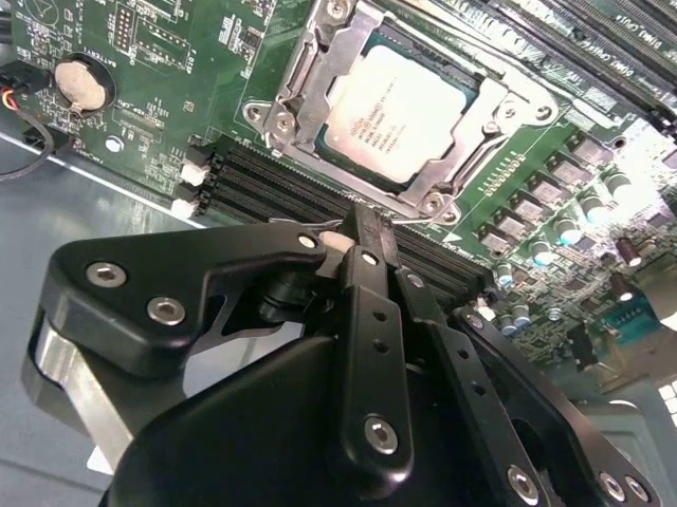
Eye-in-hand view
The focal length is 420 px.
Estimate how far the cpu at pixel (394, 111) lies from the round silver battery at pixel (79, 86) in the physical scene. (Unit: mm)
126 mm
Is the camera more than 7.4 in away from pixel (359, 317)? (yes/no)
no
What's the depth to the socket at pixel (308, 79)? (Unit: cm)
15.3 cm
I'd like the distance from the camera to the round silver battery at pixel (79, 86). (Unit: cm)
16.7 cm
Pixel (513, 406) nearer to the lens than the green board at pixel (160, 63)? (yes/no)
yes
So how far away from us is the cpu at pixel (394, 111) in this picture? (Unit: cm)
15.4 cm
